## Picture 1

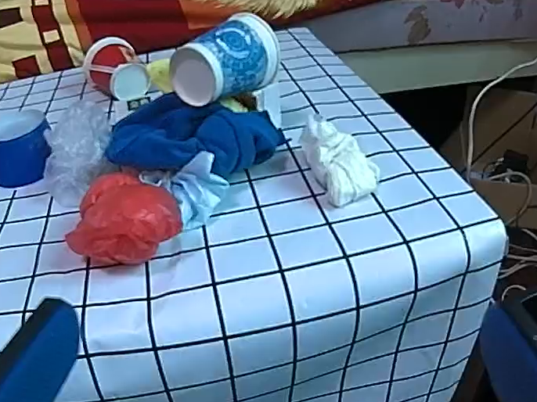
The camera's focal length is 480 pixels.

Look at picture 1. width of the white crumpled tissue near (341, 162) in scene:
46 millimeters
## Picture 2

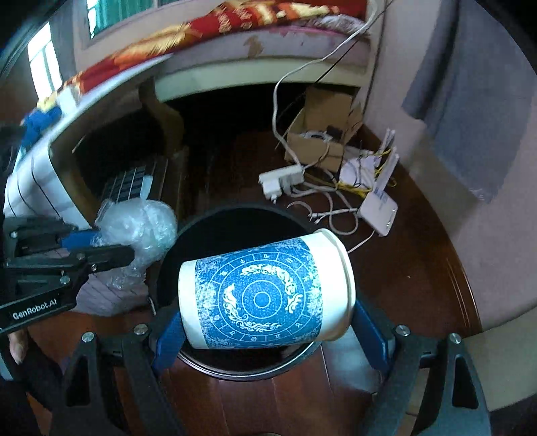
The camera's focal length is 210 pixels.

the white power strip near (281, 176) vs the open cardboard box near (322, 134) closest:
the white power strip
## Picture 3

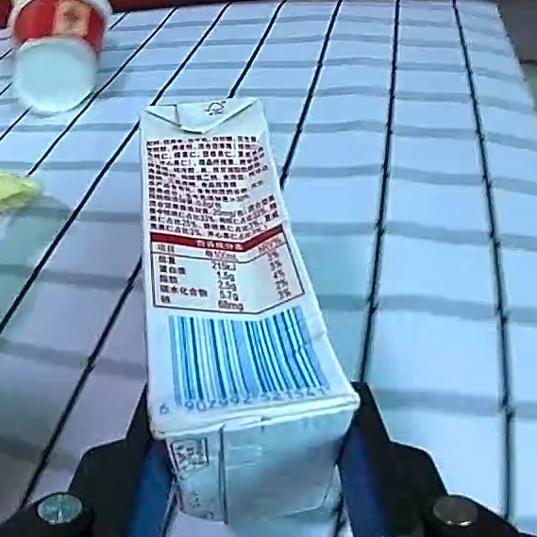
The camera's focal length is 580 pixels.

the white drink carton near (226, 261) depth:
125 millimeters
